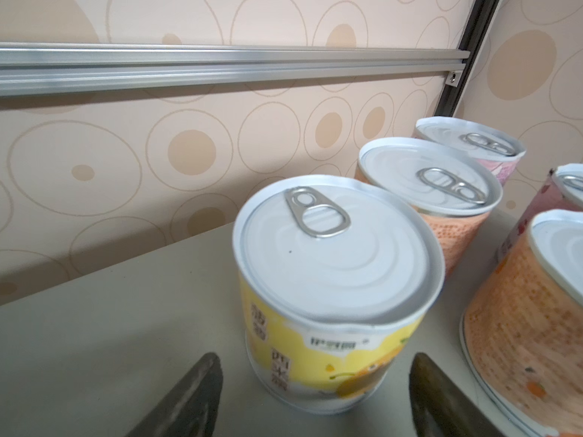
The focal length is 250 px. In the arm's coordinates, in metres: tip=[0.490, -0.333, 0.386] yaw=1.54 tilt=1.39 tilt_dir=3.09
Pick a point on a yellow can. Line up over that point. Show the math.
Yellow can: at (332, 295)
Spot straight below the gripper: (313, 367)
Offset right in the image ~ 0.002 m
Offset up in the image ~ 0.002 m
Image right, in the arm's axes = (cos(yaw), sin(yaw)) = (cos(1.54), sin(1.54)) = (0.031, 1.000)
Image up, in the arm's axes = (-sin(yaw), cos(yaw)) = (-1.000, 0.031)
Move = offset right * image right + offset up * image up = 0.002 * (0.031, 1.000) + 0.002 * (-1.000, 0.031) = (-0.002, 0.002) m
New position = tip + move = (0.490, -0.333) + (-0.002, 0.002) = (0.488, -0.331) m
Length of the move = sqrt((-0.002)**2 + 0.002**2) = 0.003 m
Already lined up (within 0.02 m)? 0.003 < 0.02, so yes
